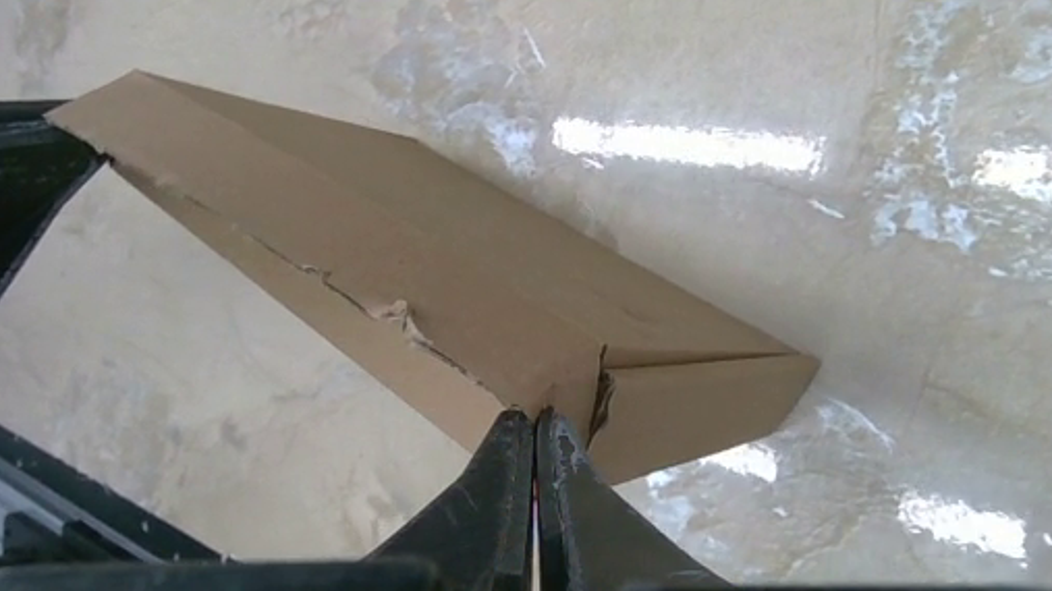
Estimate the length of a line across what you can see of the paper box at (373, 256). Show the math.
Actual size ≈ 21.7 cm
Endpoints: (83, 98), (722, 448)
Apparent size = √((722 - 83)² + (448 - 98)²) = 729 px
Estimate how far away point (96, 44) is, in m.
0.521
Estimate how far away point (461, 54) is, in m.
0.347
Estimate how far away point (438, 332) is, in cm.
16.7
